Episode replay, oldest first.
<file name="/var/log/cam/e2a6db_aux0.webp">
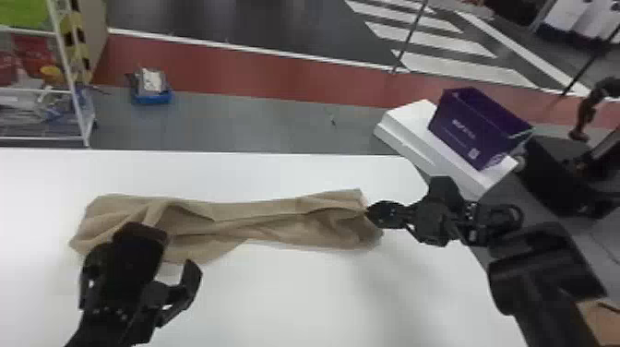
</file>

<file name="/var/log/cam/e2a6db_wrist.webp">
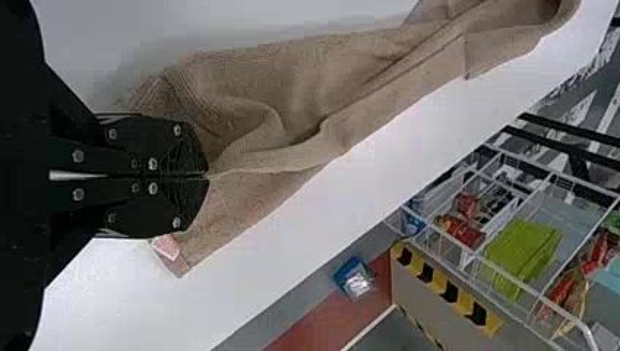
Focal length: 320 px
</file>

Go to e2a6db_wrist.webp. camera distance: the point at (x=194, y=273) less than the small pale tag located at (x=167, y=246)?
No

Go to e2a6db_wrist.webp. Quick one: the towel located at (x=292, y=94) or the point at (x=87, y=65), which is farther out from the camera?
The towel located at (x=292, y=94)

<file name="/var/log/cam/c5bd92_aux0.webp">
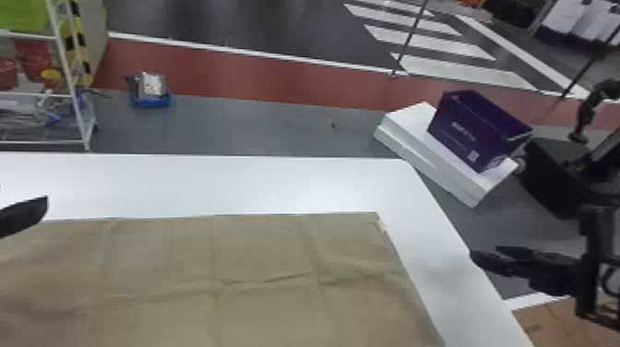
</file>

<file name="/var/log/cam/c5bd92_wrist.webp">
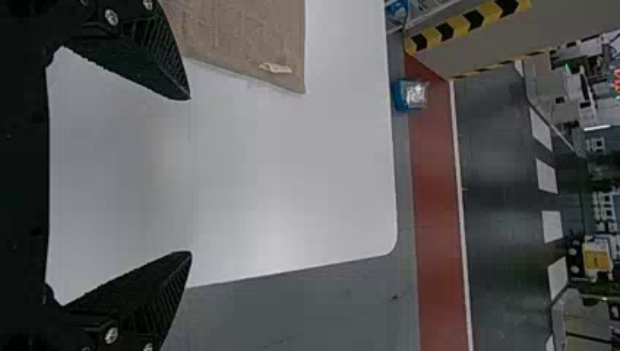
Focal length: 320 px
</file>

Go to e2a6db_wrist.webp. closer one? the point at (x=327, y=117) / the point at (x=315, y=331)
The point at (x=327, y=117)

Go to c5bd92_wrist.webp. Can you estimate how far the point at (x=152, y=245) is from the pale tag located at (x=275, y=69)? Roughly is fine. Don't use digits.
Two hundred twenty-seven millimetres

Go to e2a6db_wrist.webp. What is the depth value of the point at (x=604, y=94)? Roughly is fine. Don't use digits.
Three thousand nine hundred twenty-two millimetres

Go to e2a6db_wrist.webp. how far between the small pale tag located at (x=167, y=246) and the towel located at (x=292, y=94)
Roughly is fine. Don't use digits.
One hundred sixty-eight millimetres

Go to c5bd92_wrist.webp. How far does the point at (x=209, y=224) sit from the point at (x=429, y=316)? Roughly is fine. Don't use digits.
Two thousand three hundred eleven millimetres

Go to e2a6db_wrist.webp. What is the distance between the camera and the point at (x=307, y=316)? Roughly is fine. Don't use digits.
Two thousand forty-seven millimetres

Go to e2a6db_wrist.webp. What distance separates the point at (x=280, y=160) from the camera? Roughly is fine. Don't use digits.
Two hundred fifty-five millimetres

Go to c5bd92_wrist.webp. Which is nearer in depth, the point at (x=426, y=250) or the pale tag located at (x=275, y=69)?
The pale tag located at (x=275, y=69)

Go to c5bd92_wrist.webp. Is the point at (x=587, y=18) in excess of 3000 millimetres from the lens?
No

